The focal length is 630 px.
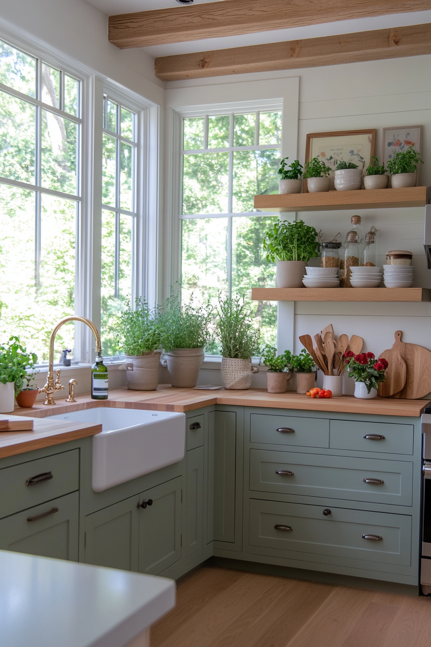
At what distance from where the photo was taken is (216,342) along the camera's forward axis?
159 inches

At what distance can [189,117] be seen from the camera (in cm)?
412

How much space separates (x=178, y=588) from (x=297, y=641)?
698 millimetres

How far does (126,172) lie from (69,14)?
0.97m

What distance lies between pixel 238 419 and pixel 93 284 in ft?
3.51

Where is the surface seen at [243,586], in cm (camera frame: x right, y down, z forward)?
(13, 128, 305)

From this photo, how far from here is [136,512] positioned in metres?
2.58

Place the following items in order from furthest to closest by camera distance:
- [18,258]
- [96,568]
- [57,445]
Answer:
1. [18,258]
2. [57,445]
3. [96,568]

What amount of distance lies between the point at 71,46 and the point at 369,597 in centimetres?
304

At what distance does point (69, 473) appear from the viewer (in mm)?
2150

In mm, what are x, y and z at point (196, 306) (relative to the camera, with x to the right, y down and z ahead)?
(-122, -107, 4039)

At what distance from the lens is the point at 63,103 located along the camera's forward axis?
126 inches

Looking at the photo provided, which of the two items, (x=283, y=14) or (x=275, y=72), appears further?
(x=275, y=72)

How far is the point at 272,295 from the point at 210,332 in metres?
0.60

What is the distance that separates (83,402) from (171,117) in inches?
82.3

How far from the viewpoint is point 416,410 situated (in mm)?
2930

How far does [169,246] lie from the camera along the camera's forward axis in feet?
13.5

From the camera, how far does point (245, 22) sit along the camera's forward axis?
3.10m

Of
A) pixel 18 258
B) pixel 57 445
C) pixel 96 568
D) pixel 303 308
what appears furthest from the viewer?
pixel 303 308

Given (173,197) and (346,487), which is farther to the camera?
(173,197)

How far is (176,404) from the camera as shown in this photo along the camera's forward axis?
2.93 metres

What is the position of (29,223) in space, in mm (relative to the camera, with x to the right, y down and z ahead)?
(-885, -475, 2986)
